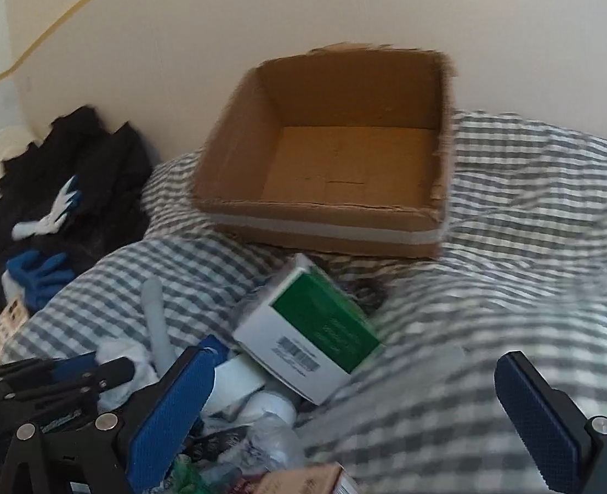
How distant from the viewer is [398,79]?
1.270 ft

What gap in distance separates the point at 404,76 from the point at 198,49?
0.311 metres

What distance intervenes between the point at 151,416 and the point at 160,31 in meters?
0.506

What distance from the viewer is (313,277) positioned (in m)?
0.242

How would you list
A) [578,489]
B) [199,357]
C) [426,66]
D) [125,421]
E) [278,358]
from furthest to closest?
[426,66] > [278,358] > [199,357] > [125,421] > [578,489]

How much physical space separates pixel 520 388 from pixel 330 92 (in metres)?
0.445

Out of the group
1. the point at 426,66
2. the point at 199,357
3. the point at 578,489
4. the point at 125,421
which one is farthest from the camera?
the point at 426,66

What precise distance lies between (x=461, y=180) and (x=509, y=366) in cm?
35.2

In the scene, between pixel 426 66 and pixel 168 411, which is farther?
pixel 426 66

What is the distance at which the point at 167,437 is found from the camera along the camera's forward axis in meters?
0.072

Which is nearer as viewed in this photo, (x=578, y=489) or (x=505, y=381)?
(x=578, y=489)

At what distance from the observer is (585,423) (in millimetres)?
51

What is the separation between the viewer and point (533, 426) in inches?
2.58

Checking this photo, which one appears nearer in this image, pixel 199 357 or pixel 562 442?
pixel 562 442

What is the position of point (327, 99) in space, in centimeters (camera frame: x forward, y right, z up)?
(44.9, 2.8, 21.1)

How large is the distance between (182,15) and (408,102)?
36.0cm

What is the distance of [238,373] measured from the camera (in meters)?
0.256

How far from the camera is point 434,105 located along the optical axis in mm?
398

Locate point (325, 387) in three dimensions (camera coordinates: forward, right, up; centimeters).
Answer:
(25.4, 1.5, -11.2)

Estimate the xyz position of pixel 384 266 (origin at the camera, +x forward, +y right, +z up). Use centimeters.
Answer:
(35.8, 8.7, -2.1)

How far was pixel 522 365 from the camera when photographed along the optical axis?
7.9 centimetres

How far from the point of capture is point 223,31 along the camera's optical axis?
0.439 m

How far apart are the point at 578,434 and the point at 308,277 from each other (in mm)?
203
